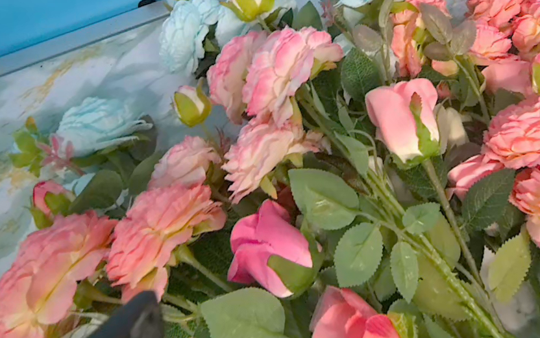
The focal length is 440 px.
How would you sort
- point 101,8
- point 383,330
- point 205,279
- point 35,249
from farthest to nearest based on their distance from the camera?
point 101,8
point 205,279
point 35,249
point 383,330

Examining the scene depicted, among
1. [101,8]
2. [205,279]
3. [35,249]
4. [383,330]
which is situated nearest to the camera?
[383,330]

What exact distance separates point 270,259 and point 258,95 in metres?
0.10

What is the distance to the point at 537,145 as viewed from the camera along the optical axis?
0.920ft

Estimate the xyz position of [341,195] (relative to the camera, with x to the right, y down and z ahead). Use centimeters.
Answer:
(5.2, 1.6, 31.1)

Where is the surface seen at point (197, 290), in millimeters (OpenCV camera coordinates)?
(-44, 73, 342)

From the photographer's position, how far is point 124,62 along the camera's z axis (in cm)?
47.3

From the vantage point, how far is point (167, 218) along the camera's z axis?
0.32 metres

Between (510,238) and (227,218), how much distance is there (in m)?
0.21

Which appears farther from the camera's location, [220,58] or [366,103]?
[220,58]

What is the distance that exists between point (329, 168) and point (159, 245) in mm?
119

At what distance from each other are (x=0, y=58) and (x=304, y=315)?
1.370 ft

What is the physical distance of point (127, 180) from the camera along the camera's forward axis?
1.335 feet

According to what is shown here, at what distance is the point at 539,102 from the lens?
28.8 centimetres

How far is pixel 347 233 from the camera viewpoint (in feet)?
0.99

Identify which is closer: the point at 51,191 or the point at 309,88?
the point at 309,88

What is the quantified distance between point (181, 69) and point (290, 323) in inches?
9.00

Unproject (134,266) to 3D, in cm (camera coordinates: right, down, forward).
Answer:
(-7.8, 5.1, 31.2)

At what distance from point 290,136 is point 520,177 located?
0.17 meters

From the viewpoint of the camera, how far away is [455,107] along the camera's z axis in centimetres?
37.0

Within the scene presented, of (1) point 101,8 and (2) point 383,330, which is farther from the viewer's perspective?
(1) point 101,8

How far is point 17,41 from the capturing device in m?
0.52

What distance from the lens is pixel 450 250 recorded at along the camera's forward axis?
11.87 inches
